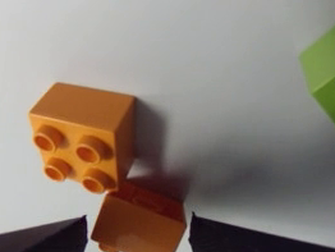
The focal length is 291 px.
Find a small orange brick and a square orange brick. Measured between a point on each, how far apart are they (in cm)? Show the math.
Small orange brick: pixel (140, 232), depth: about 12.3 cm
Square orange brick: pixel (82, 134), depth: about 8.9 cm
Gap in the image plane: about 4.5 cm
Depth gap = 12.3 - 8.9 = 3.4 cm
Total distance = sqrt(gap in the image plane^2 + depth gap^2) = sqrt(4.5^2 + 3.4^2) = 5.6 cm
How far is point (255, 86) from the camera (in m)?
0.08
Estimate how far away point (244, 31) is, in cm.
6.8
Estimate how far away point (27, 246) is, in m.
0.08
